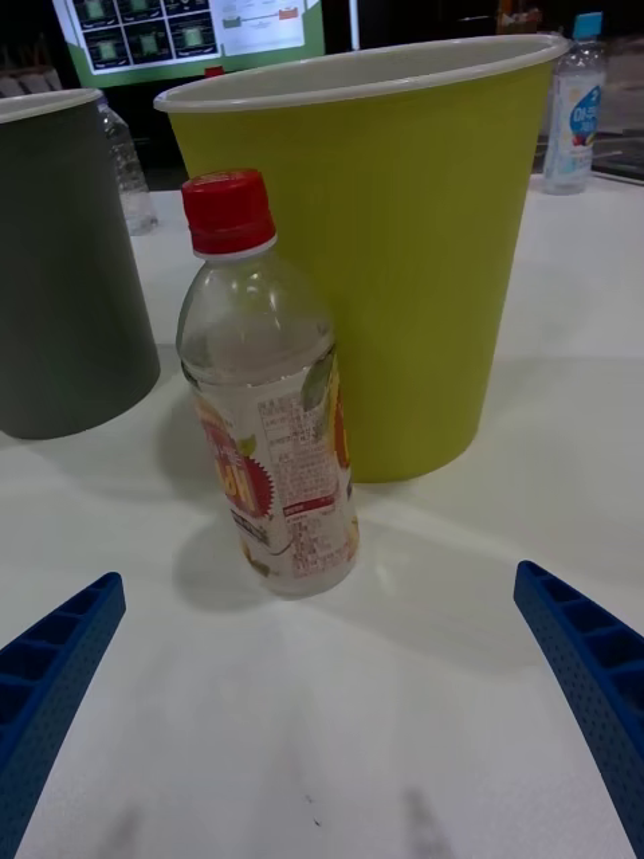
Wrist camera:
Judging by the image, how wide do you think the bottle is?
0.064 m
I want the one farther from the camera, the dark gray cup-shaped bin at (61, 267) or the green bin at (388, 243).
the dark gray cup-shaped bin
